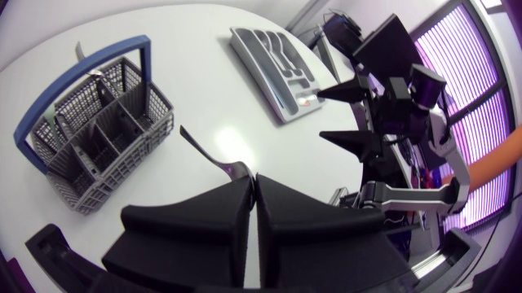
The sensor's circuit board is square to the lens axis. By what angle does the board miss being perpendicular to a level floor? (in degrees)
51
